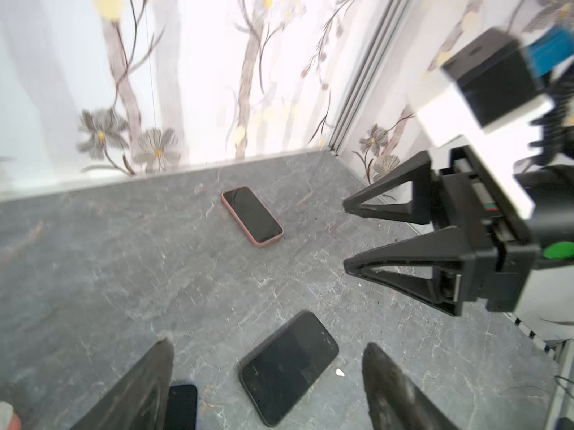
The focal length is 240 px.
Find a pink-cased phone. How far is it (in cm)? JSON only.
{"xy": [253, 217], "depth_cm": 50.6}
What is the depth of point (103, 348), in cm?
30.4
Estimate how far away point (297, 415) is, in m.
0.31
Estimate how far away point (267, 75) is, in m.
0.59
